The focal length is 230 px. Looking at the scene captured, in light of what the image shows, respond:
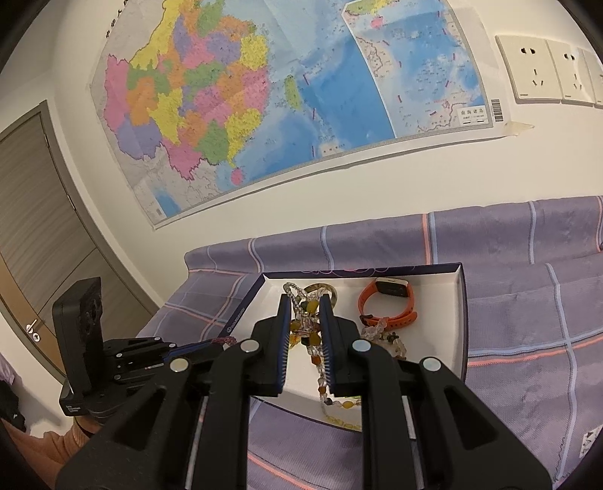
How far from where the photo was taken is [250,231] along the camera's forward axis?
1.606 ft

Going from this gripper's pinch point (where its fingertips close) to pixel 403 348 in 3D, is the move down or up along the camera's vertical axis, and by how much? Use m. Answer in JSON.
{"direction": "down", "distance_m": 0.069}

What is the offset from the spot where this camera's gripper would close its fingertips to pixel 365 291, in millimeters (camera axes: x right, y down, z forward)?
(74, 22, 141)

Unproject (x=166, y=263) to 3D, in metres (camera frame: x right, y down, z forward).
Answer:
(-0.590, 0.088, 0.866)

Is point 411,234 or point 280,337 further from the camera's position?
point 411,234

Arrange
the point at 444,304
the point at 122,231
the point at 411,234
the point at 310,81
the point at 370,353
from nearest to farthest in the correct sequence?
1. the point at 370,353
2. the point at 444,304
3. the point at 310,81
4. the point at 411,234
5. the point at 122,231

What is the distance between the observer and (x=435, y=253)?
29.8 centimetres

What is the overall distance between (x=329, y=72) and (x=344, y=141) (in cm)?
9.8

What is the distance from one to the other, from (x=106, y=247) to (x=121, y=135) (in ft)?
3.206

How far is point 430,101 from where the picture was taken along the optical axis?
20.6 cm

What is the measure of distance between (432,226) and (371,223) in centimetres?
9.4

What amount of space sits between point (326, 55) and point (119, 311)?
5.380 feet

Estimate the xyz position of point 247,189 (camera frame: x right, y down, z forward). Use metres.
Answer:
(-0.104, -0.101, 0.415)

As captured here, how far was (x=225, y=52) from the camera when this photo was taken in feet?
0.818

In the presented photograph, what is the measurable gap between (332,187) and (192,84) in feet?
1.026

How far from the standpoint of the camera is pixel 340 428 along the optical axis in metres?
0.142

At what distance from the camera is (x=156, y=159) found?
47.2 cm

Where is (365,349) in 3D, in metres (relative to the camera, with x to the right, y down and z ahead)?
(0.022, 0.037, 0.073)

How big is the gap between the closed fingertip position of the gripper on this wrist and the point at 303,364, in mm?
154

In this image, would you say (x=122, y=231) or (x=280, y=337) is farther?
(x=122, y=231)

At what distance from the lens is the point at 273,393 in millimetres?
62

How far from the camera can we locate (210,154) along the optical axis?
394 millimetres

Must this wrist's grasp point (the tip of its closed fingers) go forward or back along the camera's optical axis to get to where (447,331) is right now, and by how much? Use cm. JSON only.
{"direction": "forward", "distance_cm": 6.5}

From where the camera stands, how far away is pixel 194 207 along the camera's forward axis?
1.722ft

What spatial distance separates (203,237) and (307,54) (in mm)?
515

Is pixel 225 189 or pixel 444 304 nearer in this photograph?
pixel 444 304

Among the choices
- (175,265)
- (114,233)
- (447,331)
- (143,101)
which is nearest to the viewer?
(447,331)
